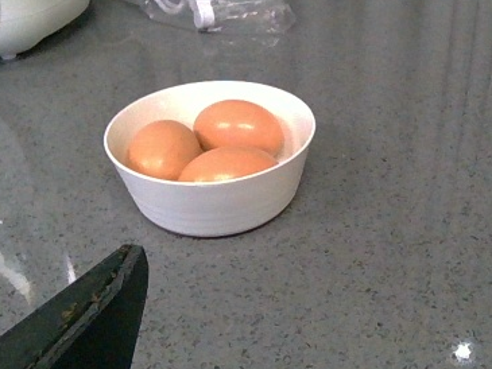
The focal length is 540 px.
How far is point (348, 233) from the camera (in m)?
0.299
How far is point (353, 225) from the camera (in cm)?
30.5
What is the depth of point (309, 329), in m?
0.242
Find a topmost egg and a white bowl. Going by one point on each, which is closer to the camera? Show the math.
Topmost egg: at (240, 123), depth ~ 33.0 cm
White bowl: at (220, 209), depth ~ 27.4 cm
Comparison: 27.4 < 33.0
Answer: white bowl
